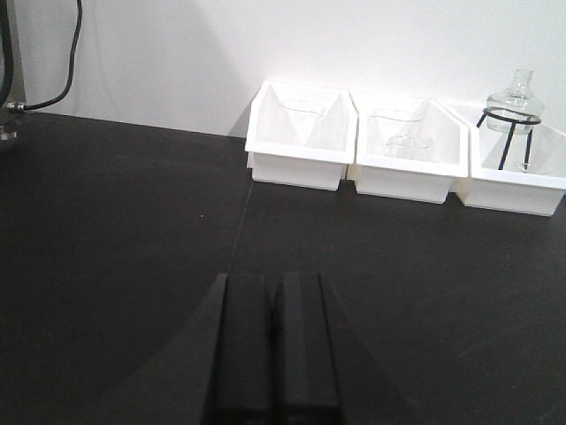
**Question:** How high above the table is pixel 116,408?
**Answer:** It's 20.2 centimeters up.

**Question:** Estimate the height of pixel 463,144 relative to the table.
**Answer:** It's 8.9 centimeters up.

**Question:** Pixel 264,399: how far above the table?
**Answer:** It's 19.7 centimeters up.

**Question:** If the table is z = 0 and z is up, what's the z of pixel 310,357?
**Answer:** It's 19.9 centimeters up.

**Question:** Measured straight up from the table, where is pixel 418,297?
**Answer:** It's 0.0 centimeters up.

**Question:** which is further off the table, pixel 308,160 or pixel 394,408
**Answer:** It's pixel 394,408.

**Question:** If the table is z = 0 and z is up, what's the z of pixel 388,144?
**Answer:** It's 7.8 centimeters up.

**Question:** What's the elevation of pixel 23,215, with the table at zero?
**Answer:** Its height is 0.0 centimeters.

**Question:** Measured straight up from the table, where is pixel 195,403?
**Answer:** It's 20.3 centimeters up.

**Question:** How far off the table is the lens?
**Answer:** The camera is at 25.8 centimeters.

